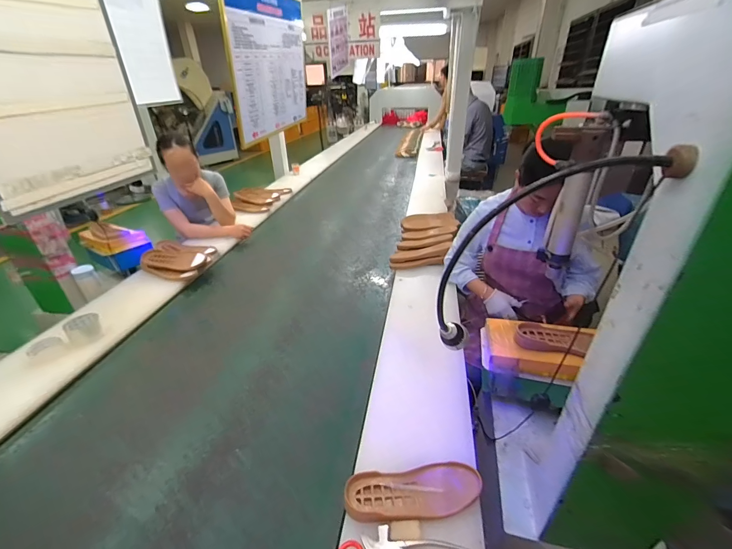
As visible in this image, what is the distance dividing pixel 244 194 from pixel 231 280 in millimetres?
1054

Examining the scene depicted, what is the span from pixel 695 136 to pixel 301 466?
846 mm

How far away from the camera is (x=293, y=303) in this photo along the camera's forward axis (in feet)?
4.232

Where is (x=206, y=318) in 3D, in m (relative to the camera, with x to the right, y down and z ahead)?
(-0.600, 0.165, 1.245)

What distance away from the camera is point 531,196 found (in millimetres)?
1052

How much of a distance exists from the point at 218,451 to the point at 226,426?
0.062 metres

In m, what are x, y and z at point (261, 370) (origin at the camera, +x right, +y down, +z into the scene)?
(-0.312, 0.288, 0.988)

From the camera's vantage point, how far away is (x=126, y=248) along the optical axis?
5.010 feet

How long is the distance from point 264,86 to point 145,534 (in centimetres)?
129.6

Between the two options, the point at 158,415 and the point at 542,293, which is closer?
the point at 158,415

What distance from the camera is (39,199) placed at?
0.512 meters

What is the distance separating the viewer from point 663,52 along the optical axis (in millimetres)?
433

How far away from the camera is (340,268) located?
155.7 centimetres

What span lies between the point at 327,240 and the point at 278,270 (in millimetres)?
416

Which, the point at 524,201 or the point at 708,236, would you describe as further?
the point at 524,201

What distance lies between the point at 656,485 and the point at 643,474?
2.7cm

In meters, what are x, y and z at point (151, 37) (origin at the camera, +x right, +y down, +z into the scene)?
(-0.450, -0.499, 0.695)

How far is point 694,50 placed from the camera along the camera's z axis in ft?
1.195

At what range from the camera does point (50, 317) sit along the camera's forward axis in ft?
4.488

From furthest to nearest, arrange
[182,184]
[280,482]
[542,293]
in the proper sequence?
[182,184] → [542,293] → [280,482]

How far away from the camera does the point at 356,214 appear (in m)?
2.327

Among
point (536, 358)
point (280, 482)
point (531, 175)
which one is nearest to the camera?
point (280, 482)

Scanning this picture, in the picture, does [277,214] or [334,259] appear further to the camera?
[277,214]
